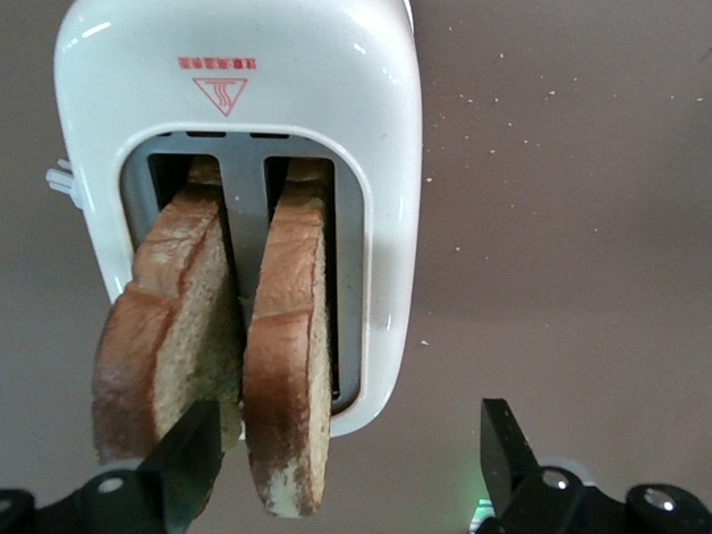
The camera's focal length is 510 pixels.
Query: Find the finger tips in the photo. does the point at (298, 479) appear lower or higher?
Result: Lower
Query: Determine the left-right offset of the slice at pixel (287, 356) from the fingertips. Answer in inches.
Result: Left: 0.7 in
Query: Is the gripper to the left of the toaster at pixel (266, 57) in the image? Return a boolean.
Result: False
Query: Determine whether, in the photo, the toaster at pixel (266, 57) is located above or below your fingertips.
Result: Above
